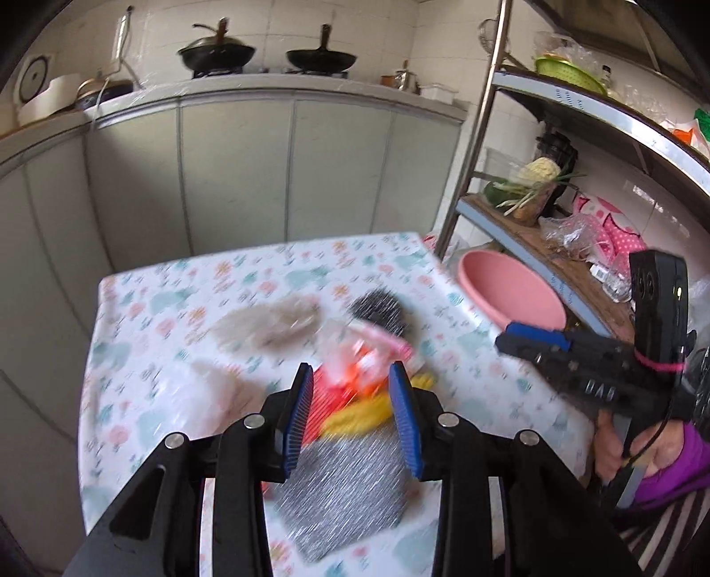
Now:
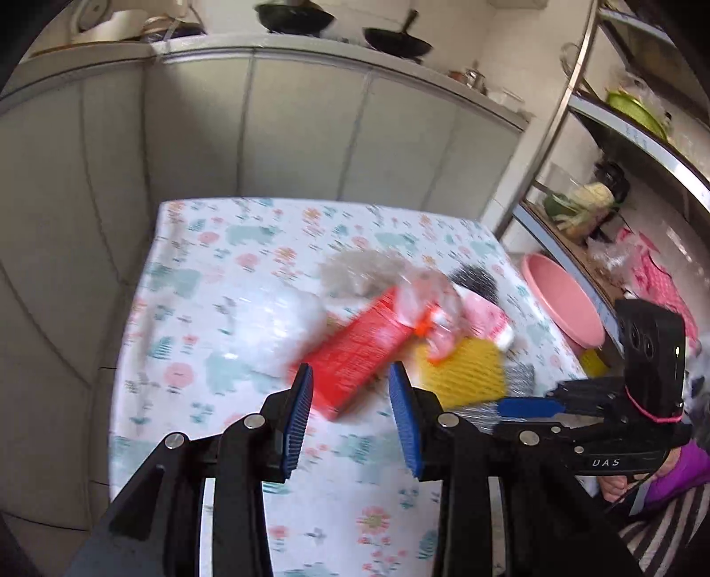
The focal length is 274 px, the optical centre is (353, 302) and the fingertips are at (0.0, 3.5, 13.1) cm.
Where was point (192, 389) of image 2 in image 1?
[129, 444]
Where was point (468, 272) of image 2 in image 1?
[366, 301]
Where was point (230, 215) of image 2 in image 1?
[153, 284]
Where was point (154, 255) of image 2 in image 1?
[96, 334]
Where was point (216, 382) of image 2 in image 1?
[145, 437]
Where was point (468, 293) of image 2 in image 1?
[364, 325]
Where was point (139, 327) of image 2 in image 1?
[88, 398]
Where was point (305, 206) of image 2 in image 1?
[217, 261]
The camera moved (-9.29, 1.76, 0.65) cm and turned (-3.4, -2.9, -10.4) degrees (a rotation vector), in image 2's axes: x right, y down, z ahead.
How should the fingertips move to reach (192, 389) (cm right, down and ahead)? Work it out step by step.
Match in image 1: (129, 444)
Lens distortion: too large to triangulate
Depth by eye ≈ 16.2 cm
Right of the camera ≈ -11.4 cm
Down from the camera ≈ 6.1 cm
From the fingertips = (right, down, depth) - fingertips = (-11.4, 6.1, 16.2) - (0.0, 3.5, 13.1) = (-11.4, 2.6, 3.1) cm
Is that point where the fingertips would close? no
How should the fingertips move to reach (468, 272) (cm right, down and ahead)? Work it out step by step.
Match in image 1: (366, 301)
Lens distortion: too large to triangulate
Depth by eye ≈ 27.5 cm
Right of the camera ≈ 12.4 cm
Down from the camera ≈ -3.2 cm
From the fingertips = (right, down, depth) - fingertips = (12.4, -3.2, 27.5) - (0.0, 3.5, 13.1) = (12.4, -6.7, 14.4) cm
Is that point where the fingertips would close? no
